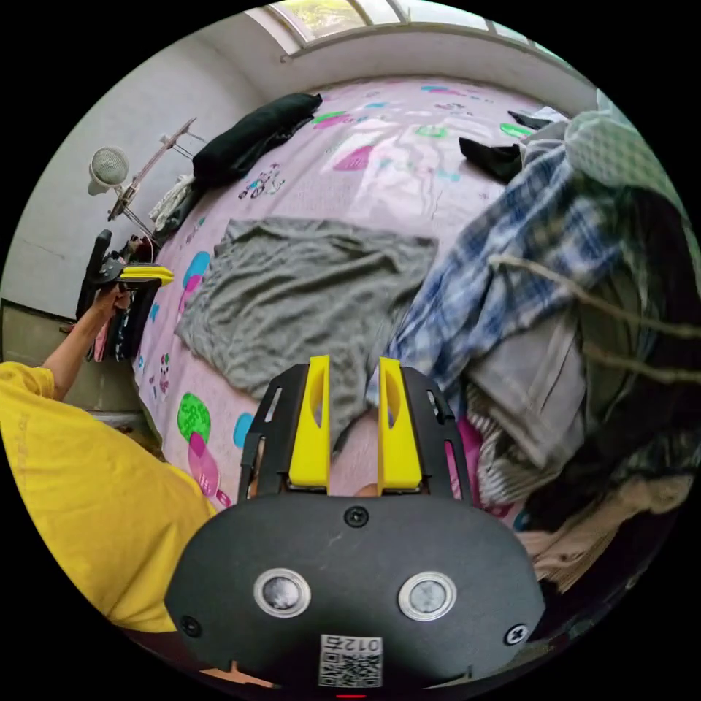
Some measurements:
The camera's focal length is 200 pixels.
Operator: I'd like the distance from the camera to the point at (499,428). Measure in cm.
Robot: 19.3 centimeters
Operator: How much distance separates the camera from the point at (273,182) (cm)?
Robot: 43.7 centimeters
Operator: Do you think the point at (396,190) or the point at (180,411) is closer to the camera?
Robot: the point at (396,190)
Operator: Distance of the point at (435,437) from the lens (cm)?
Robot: 7.1 centimeters
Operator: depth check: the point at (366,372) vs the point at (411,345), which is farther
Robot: the point at (366,372)
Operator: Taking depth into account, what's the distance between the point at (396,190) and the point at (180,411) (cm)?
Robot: 67.6 centimeters
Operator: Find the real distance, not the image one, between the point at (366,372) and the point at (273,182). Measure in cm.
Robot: 59.3 centimeters
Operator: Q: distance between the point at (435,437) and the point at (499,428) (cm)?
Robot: 19.3 centimeters
